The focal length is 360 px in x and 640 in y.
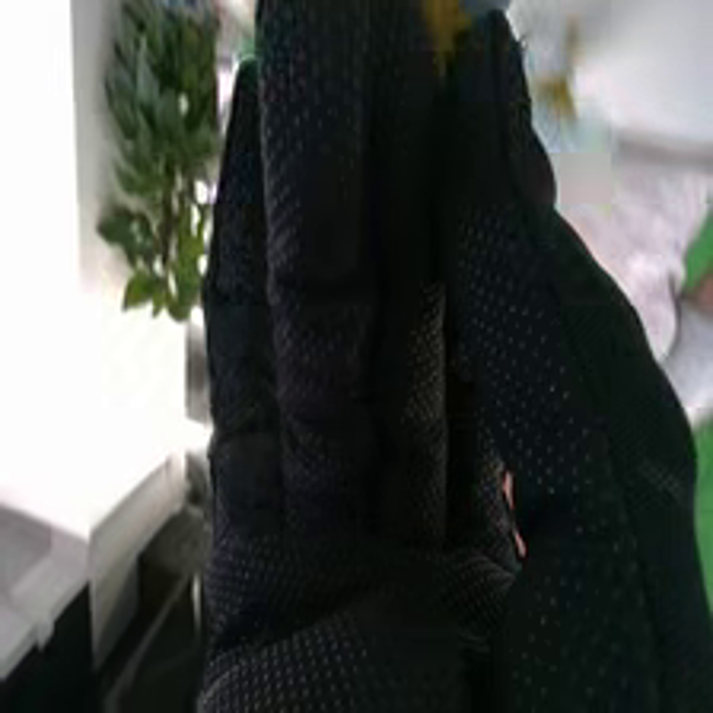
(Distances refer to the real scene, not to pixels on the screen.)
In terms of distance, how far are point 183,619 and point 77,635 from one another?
64.3cm

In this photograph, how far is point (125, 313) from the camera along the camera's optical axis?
8.639ft

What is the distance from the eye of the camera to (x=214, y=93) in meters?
2.457

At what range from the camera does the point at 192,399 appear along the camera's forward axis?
3.591m

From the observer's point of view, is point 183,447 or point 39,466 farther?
point 183,447

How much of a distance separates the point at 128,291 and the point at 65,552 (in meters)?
1.110

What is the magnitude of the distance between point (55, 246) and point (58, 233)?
0.173ft

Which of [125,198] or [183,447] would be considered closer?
[125,198]

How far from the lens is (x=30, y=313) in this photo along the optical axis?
7.551 ft

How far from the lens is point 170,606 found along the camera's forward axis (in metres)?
2.660

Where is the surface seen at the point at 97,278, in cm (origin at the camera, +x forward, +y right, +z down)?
(237.5, -174.8, -28.2)

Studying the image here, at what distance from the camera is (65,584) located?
2.330 m

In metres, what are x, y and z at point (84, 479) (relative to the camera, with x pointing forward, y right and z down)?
(2.444, -1.888, 0.484)

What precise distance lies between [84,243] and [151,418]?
1.020m

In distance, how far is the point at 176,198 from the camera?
2627 mm

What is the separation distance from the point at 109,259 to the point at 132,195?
0.967 feet

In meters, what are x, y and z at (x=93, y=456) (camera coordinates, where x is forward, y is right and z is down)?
(2.474, -1.844, 0.403)

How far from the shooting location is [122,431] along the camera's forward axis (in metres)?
2.710

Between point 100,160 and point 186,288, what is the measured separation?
0.697 m

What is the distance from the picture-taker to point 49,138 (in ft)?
7.055

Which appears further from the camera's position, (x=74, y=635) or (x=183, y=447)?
(x=183, y=447)
